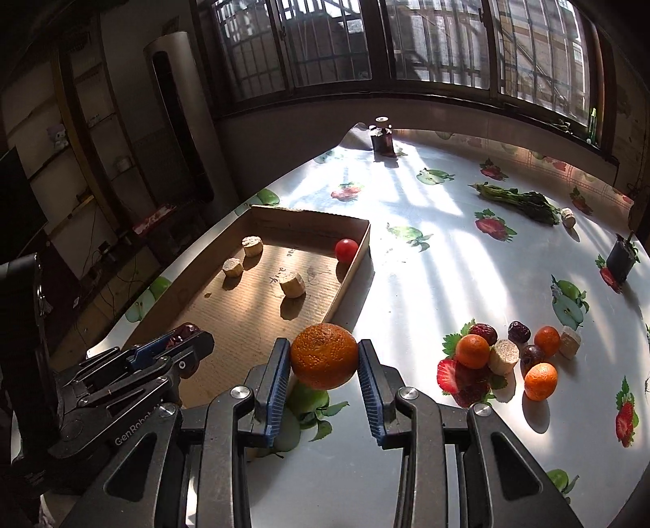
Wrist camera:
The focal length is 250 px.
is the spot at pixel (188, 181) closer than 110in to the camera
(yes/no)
yes
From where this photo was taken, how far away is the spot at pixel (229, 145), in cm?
The spot at pixel (229, 145) sits about 175.9cm away.
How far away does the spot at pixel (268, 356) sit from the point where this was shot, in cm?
That's 23.6cm.
